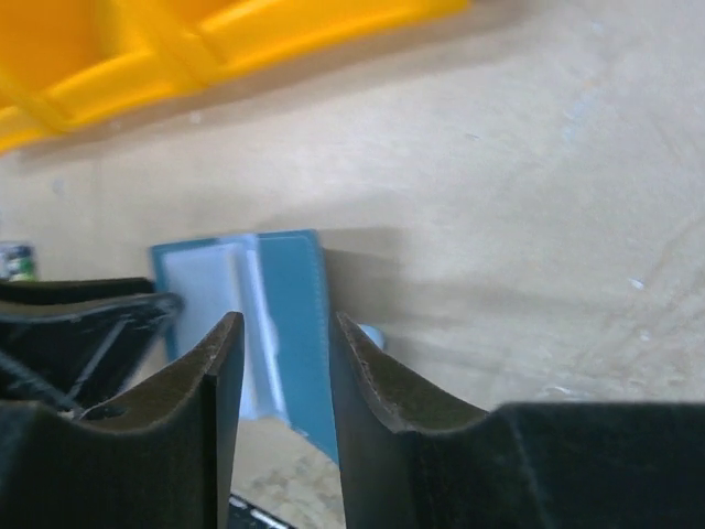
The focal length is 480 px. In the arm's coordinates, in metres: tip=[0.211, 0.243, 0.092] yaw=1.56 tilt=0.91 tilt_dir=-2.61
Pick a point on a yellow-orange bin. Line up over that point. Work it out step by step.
Yellow-orange bin: pixel (66, 54)
Where the gripper would land: (392, 281)
Gap right in the image ≈ -0.193 m
Gap up in the image ≈ 0.122 m
Image right, in the arm's axes = (cos(yaw), sin(yaw)) = (cos(1.56), sin(1.56)) = (0.011, 1.000)
Image up, in the arm's axes = (-sin(yaw), cos(yaw)) = (-1.000, 0.011)
Move = gap right × image right + gap up × image up = -0.193 × (0.011, 1.000) + 0.122 × (-1.000, 0.011) = (-0.124, -0.192) m
New position = tip + move = (0.211, 0.243) + (-0.124, -0.192) = (0.087, 0.051) m
Length of the move = √((-0.124)² + (-0.192)²) = 0.229 m
Already lined up (within 0.02 m)? 0.229 ≥ 0.02, so no
